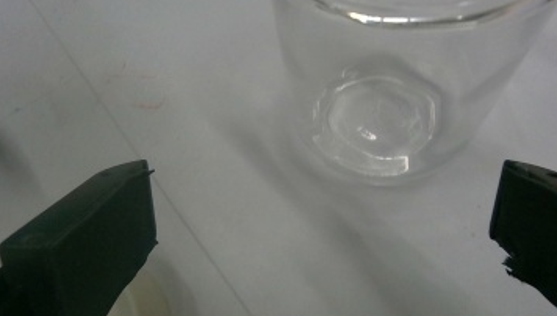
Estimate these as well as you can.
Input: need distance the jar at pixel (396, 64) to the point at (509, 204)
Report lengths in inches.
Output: ~4.9 inches
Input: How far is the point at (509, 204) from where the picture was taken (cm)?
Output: ~8.0 centimeters
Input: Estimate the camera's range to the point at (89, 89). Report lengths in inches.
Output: ~8.2 inches
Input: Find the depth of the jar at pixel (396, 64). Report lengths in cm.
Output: ~18.8 centimeters
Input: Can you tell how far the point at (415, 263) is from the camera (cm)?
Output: ~13.3 centimeters
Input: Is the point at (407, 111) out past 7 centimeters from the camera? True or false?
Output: true
